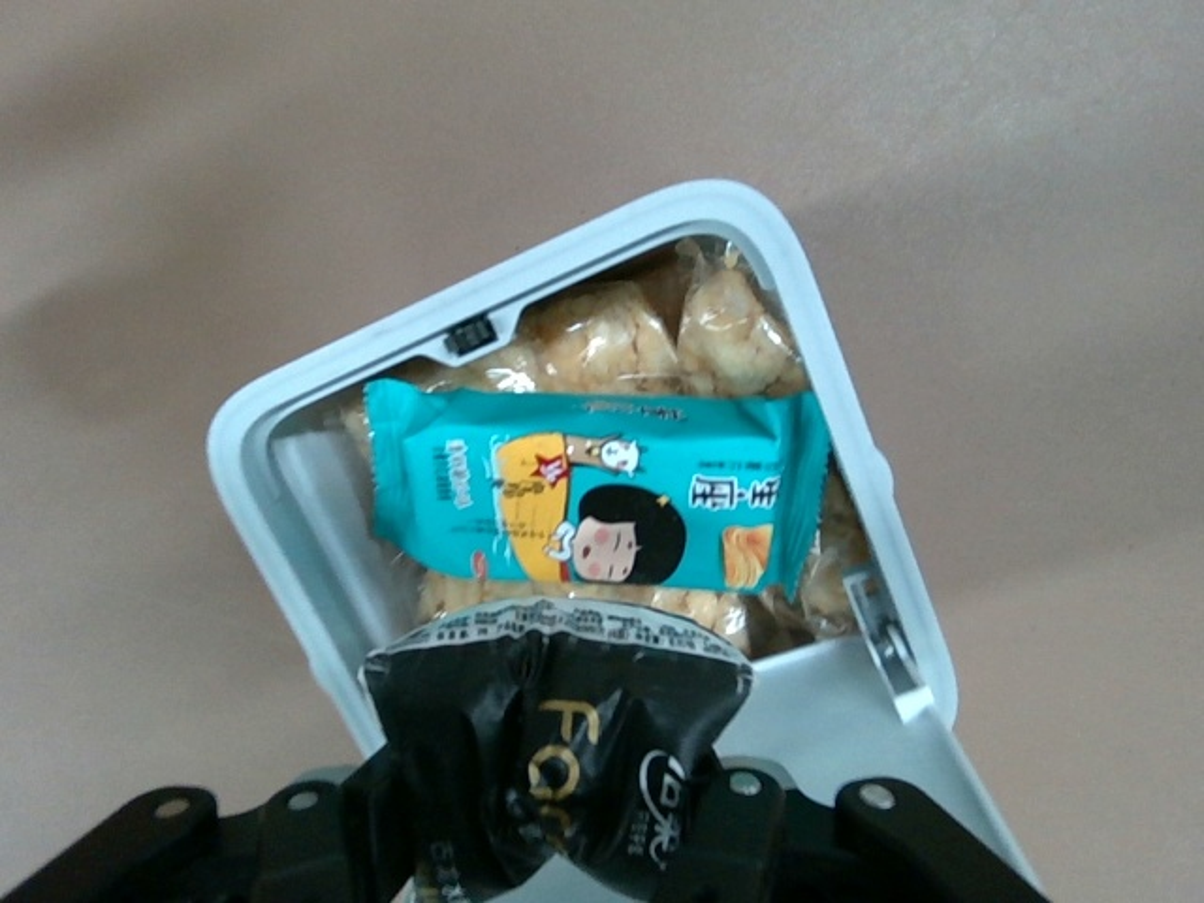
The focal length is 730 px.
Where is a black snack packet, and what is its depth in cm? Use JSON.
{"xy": [554, 725], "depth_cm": 11.3}
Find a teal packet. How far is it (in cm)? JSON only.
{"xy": [691, 493], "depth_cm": 17.6}
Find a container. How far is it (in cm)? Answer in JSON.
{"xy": [847, 710], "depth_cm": 17.4}
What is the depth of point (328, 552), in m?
0.202
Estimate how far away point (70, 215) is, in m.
0.299
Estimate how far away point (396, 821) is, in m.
0.108
